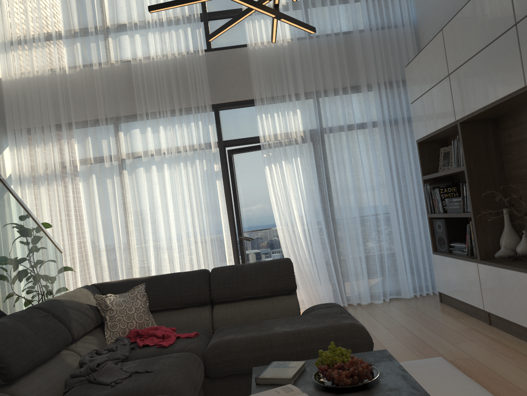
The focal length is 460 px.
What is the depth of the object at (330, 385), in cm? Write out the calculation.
Edges: (313, 381), (379, 375)
True span ≈ 29.5 cm
Span in the image = √((379 - 313)² + (381 - 375)²) = 66 px
Distance = focal length × true span / span in the image = 460 × 29.5 / 66 = 205.6 cm
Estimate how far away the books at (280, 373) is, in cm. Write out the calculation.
Edges: (256, 383), (305, 362)
True span ≈ 25.6 cm
Span in the image = √((305 - 256)² + (383 - 362)²) = 53 px
Distance = focal length × true span / span in the image = 460 × 25.6 / 53 = 222.2 cm
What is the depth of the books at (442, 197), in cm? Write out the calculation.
Edges: (442, 186), (445, 212)
True span ≈ 25.5 cm
Span in the image = √((445 - 442)² + (212 - 186)²) = 26 px
Distance = focal length × true span / span in the image = 460 × 25.5 / 26 = 451.2 cm
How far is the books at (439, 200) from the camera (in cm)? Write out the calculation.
Edges: (439, 184), (439, 213)
True span ≈ 28.9 cm
Span in the image = 213 - 184 = 29 px
Distance = focal length × true span / span in the image = 460 × 28.9 / 29 = 458.4 cm
